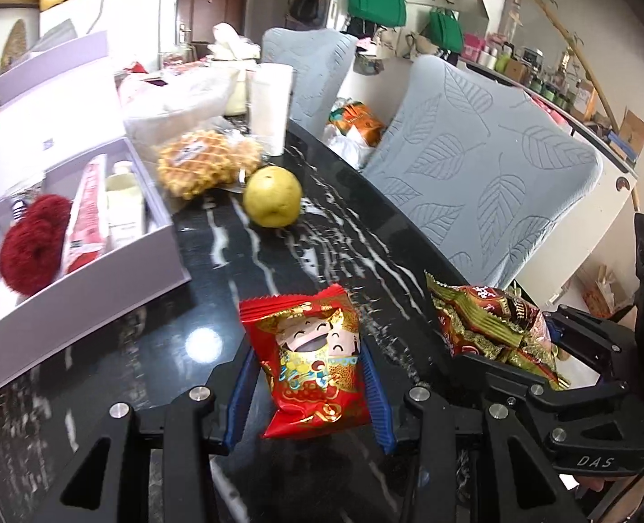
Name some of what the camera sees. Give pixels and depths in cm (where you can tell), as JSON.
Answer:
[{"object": "white cup", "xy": [269, 104], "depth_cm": 31.2}, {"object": "yellow pear", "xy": [273, 196], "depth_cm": 22.5}, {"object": "black marble table", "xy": [227, 253], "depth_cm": 23.0}, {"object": "red snack packet", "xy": [312, 370], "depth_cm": 9.6}, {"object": "dark red fluffy scrunchie", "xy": [33, 253]}, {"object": "open white box", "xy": [82, 280], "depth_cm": 12.9}]

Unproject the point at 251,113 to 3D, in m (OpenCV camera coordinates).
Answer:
(-0.093, -0.203, 0.333)

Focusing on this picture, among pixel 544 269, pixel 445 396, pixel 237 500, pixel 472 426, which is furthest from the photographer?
pixel 544 269

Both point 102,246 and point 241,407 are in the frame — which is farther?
point 102,246

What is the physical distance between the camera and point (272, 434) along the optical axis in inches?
3.38

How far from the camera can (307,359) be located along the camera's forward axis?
0.321ft

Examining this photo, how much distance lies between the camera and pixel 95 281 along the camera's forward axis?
0.138m

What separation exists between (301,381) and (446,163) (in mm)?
510

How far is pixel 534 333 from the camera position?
4.28 inches

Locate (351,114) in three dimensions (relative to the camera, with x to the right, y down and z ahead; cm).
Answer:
(23.1, -107.5, 181.8)

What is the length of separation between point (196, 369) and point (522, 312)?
19.6 centimetres

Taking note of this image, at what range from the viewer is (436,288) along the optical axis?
6.06 inches

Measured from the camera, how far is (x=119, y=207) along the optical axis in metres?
0.204

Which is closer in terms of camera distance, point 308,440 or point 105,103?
point 308,440

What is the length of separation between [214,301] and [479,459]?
19.2 centimetres

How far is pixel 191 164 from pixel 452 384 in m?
0.312

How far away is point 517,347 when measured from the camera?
105mm

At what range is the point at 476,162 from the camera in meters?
0.431
